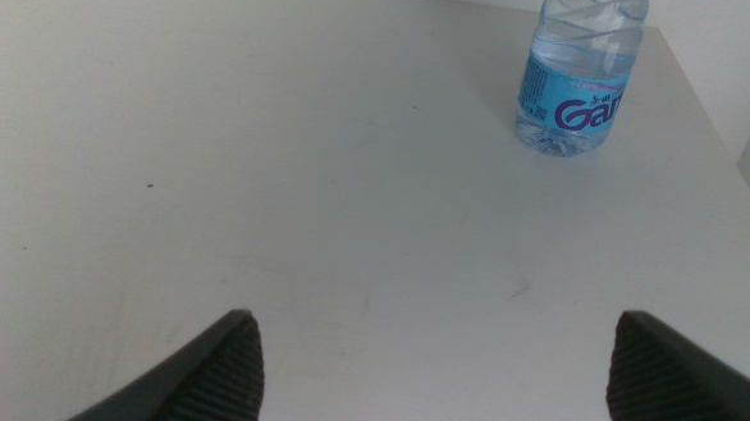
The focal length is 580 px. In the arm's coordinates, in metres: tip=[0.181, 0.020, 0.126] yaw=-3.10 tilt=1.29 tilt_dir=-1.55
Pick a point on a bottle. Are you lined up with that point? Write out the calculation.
Bottle: pixel (586, 39)
Where the gripper would land if lowered straight down: below the image
Error right in the image ≈ 0.100 m
Error up in the image ≈ 0.259 m
Image right, in the arm's axes = (cos(yaw), sin(yaw)) = (cos(-3.10), sin(-3.10)) = (-0.999, -0.042)
Image up, in the arm's axes = (-sin(yaw), cos(yaw)) = (0.042, -0.999)
Move = error right × image right + error up × image up = 0.100 × (-0.999, -0.042) + 0.259 × (0.042, -0.999) = (-0.089, -0.263) m
Target = tip + move = (0.181, 0.020) + (-0.089, -0.263) = (0.092, -0.243) m
Length of the move = √((-0.089)² + (-0.263)²) = 0.278 m
Lined up (within 0.02 m)? 0.278 ≥ 0.02, so no
